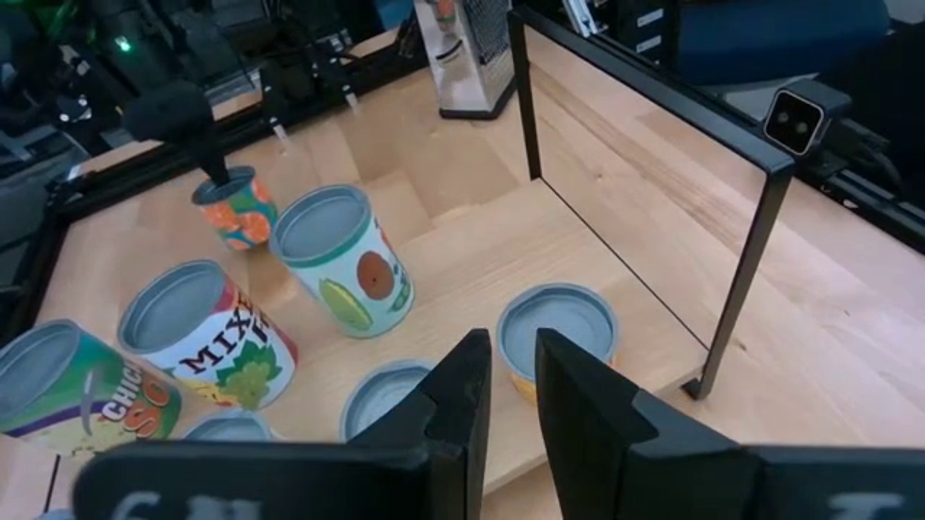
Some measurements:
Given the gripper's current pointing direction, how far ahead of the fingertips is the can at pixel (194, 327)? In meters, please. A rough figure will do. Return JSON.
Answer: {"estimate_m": 0.13}
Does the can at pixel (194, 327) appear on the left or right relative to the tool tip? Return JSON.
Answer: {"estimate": "left"}
